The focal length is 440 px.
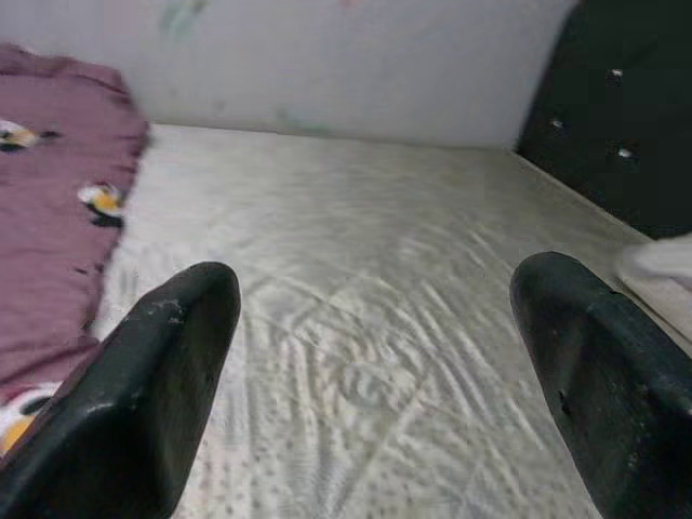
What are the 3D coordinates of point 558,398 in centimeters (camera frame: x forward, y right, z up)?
(8.3, 4.0, -2.7)

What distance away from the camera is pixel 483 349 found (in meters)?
0.649

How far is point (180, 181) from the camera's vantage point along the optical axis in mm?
928

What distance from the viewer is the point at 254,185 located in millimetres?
972

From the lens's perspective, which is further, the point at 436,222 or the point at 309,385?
the point at 436,222

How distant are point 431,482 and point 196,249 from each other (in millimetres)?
504

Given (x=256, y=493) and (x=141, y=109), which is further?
(x=141, y=109)

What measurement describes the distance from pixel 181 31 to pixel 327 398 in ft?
3.351

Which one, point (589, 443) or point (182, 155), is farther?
point (182, 155)

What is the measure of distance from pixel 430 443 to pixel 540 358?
1.486ft

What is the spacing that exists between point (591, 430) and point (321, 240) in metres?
0.764

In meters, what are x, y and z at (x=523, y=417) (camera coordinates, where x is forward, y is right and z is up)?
(0.552, 0.219, -0.200)

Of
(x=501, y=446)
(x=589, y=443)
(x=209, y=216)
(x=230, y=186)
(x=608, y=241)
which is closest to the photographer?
(x=589, y=443)

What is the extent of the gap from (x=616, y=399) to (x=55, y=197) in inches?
33.83

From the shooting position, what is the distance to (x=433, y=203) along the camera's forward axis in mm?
1064

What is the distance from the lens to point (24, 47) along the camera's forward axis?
1.033 m

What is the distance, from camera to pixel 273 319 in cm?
62.3

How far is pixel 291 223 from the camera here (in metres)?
0.862

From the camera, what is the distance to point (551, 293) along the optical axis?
0.276 feet

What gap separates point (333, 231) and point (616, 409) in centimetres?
80.5

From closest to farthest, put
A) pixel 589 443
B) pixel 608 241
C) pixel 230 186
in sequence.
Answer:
pixel 589 443, pixel 230 186, pixel 608 241

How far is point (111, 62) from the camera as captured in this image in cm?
109.7

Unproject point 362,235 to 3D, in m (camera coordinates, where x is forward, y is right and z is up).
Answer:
(0.872, 0.027, 0.047)
